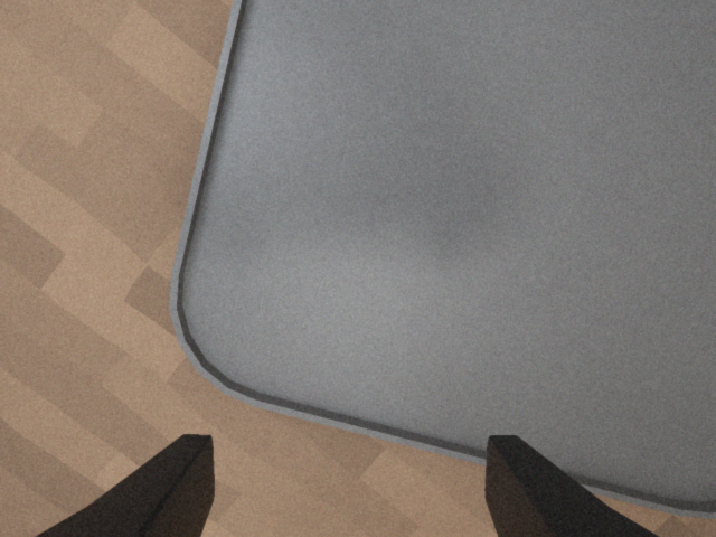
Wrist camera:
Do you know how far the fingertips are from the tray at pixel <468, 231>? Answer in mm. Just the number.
131
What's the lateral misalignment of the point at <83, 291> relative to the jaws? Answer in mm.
113 to the left
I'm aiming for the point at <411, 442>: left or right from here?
right
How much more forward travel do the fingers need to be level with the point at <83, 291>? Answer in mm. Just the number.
118
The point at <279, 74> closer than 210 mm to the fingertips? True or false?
true
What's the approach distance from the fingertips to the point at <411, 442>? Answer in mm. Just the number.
109
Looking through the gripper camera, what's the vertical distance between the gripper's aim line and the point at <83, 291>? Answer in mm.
13 up
